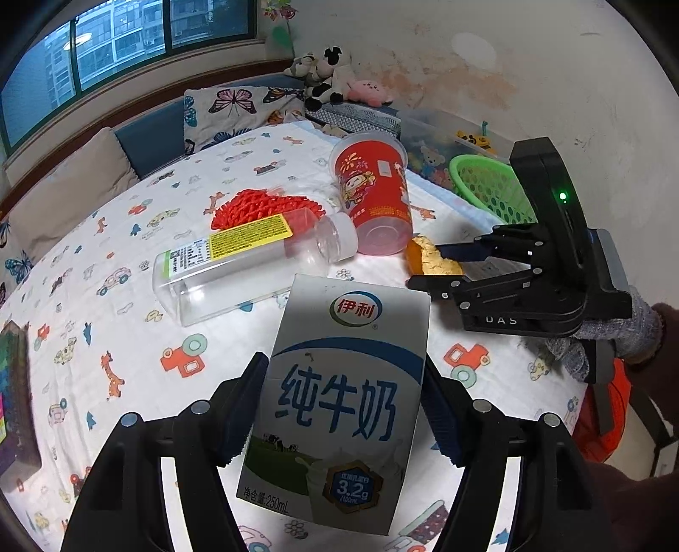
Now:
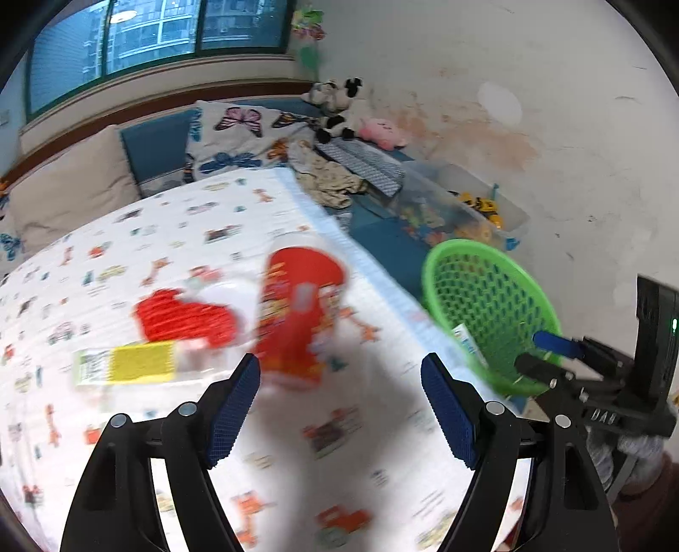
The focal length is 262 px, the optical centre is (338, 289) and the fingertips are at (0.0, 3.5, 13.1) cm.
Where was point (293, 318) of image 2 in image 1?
[383, 180]
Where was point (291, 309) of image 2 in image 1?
[377, 176]
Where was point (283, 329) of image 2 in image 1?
[376, 188]
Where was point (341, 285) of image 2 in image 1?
[404, 168]
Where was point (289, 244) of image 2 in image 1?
[354, 142]
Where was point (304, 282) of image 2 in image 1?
[379, 160]
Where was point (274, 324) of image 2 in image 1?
[366, 188]
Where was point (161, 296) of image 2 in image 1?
[245, 193]
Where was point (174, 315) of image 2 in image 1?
[266, 203]
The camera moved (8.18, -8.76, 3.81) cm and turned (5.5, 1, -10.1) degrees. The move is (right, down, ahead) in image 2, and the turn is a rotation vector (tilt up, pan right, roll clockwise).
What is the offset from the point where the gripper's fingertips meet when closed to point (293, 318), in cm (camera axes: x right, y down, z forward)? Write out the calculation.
In image 1: (383, 180)
Lens distortion: too large to triangulate
Depth by eye ≈ 18.4 cm
Right of the camera = (x - centre x) × depth / focal length = (293 - 338) × 18.4 / 262 = -3.2 cm
Down from the camera = (y - centre y) × depth / focal length = (318 - 289) × 18.4 / 262 = 2.0 cm
Offset = (right, down, depth) - fingertips = (-3.2, 2.0, 18.4) - (0.0, 3.5, 13.1) = (-3.2, -1.5, 5.3) cm
Between the fingers? no
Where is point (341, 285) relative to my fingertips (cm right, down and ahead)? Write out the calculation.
In image 1: (404, 168)
Lens distortion: too large to triangulate
Depth by eye ≈ 22.4 cm
Right of the camera = (x - centre x) × depth / focal length = (341 - 338) × 22.4 / 262 = 0.3 cm
Down from the camera = (y - centre y) × depth / focal length = (285 - 289) × 22.4 / 262 = -0.3 cm
Offset = (right, down, depth) - fingertips = (0.3, -0.3, 22.4) - (0.0, 3.5, 13.1) = (0.3, -3.8, 9.3) cm
Between the fingers? no
